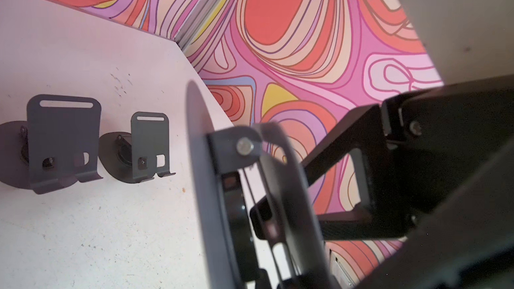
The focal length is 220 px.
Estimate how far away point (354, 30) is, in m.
0.54
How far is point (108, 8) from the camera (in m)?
0.50
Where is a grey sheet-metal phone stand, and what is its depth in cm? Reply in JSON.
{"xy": [146, 135], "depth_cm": 29.1}
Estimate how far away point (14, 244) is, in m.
0.19
